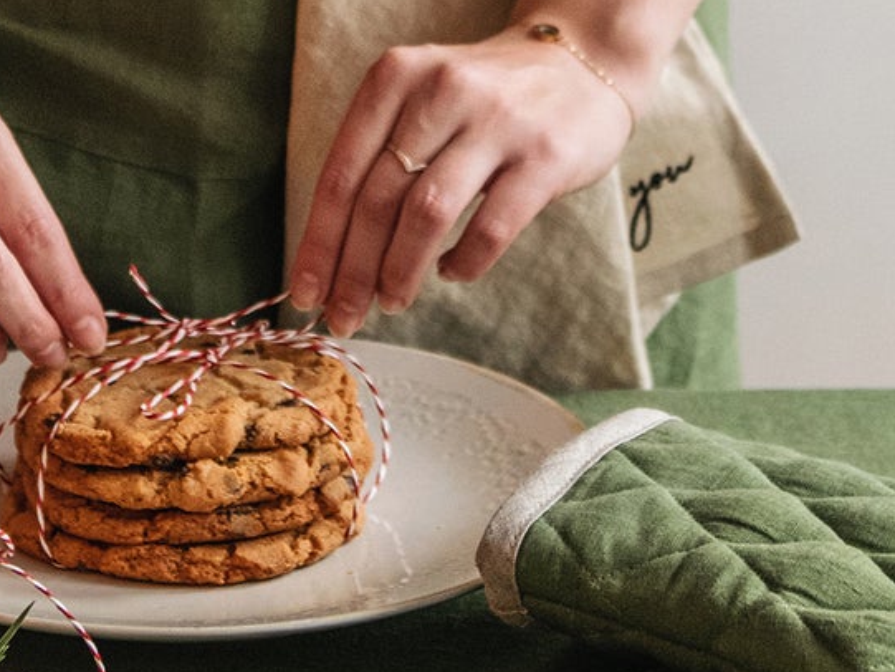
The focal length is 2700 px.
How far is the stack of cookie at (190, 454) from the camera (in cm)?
89.6
